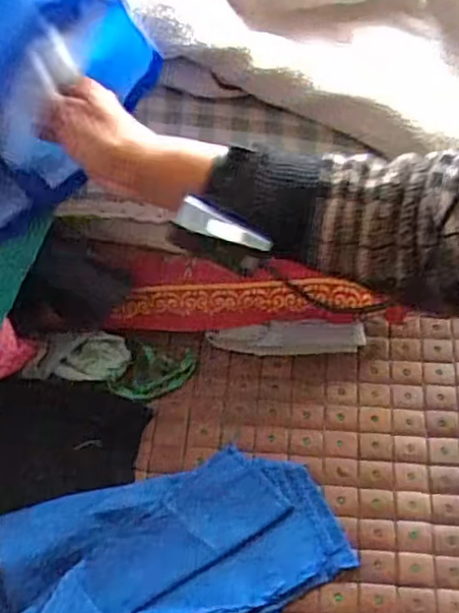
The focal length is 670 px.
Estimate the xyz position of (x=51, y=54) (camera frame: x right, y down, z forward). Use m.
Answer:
(-0.123, -0.175, 0.467)

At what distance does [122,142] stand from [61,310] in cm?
35.1

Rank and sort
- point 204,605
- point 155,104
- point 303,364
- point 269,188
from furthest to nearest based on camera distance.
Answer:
point 303,364 > point 155,104 > point 204,605 > point 269,188

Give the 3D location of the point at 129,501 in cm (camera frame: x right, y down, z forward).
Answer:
(-10.1, 19.8, 69.2)

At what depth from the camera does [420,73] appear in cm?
74.6

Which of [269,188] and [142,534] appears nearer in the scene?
[269,188]

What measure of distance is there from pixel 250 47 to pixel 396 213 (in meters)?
0.307

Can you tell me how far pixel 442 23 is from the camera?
0.746m

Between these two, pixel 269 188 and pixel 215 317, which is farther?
pixel 215 317

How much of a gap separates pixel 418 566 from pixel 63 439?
0.401 meters

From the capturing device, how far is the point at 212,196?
1.575 ft

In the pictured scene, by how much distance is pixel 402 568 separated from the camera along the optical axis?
0.662m

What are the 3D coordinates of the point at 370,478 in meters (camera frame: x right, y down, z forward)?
(0.151, 0.184, 0.714)

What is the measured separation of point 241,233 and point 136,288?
1.069 ft

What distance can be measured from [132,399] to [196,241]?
35.9cm

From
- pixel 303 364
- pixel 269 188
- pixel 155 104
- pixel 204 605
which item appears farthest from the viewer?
pixel 303 364

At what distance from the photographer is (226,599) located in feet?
2.121

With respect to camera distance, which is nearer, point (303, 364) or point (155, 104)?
point (155, 104)

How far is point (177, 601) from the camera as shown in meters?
0.651

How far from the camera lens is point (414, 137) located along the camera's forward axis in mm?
692

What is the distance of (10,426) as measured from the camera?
2.490 ft

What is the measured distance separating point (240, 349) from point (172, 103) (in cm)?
29.1

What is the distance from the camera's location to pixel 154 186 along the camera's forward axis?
0.503 m
